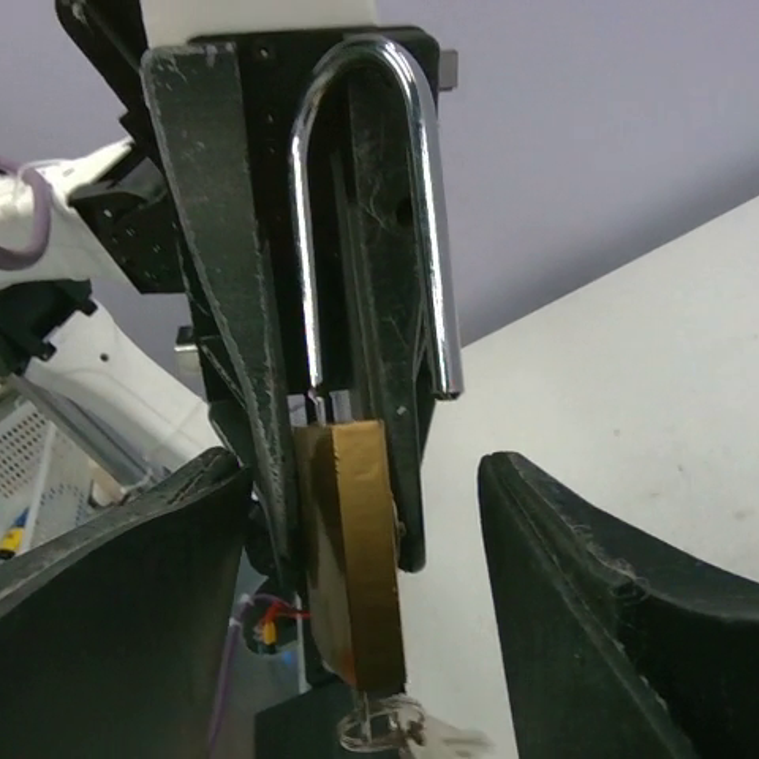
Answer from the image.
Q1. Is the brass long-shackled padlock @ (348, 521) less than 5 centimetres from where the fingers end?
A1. yes

